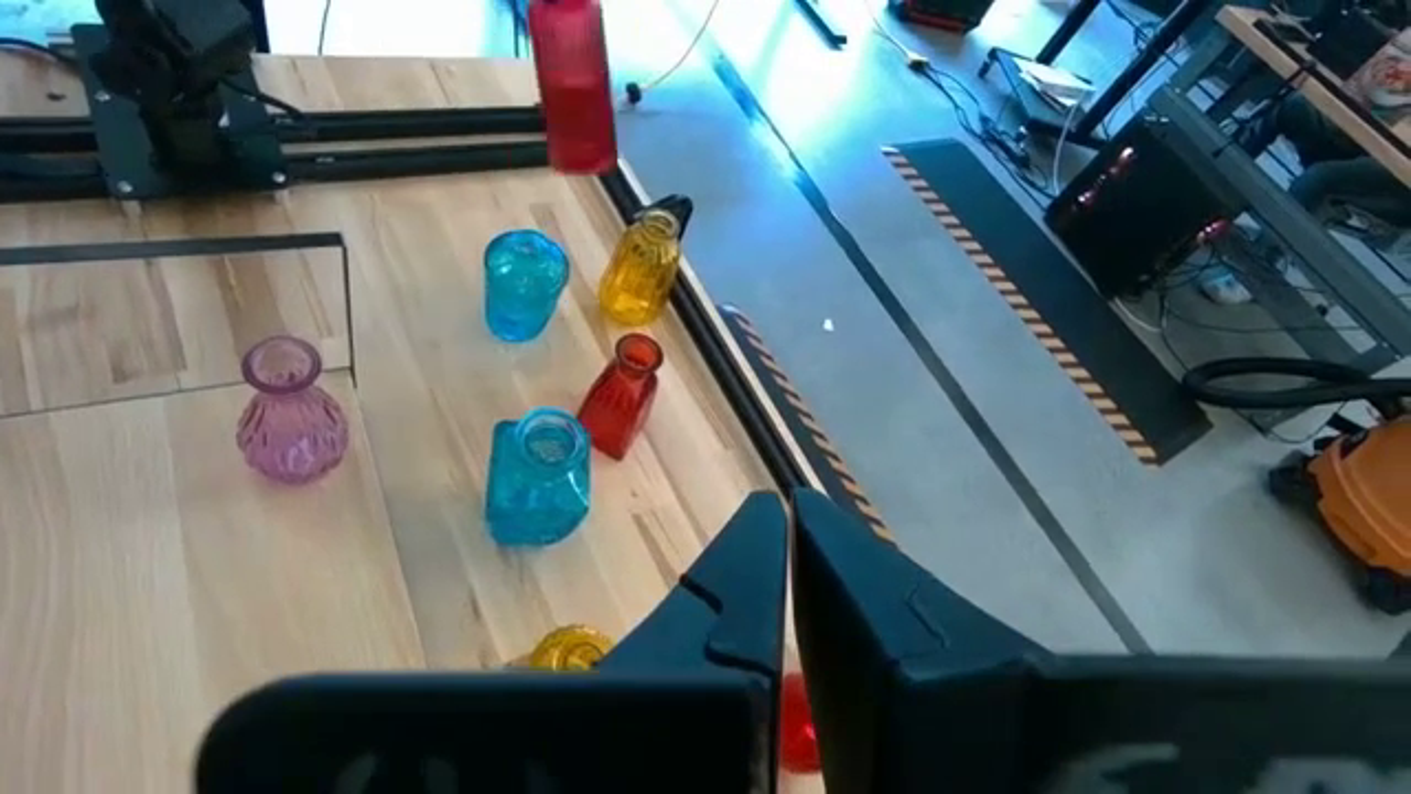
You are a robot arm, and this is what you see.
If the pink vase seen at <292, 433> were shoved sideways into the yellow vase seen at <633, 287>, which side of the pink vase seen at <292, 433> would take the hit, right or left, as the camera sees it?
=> Right.
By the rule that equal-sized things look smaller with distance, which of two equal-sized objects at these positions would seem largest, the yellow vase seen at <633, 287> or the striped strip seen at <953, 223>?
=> The yellow vase.
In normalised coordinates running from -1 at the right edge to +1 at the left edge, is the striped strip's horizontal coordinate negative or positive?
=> Negative.
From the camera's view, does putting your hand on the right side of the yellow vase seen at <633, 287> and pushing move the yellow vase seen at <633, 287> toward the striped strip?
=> No.
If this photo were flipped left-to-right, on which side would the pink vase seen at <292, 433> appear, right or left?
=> Right.
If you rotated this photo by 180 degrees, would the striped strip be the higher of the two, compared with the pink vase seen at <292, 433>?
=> No.
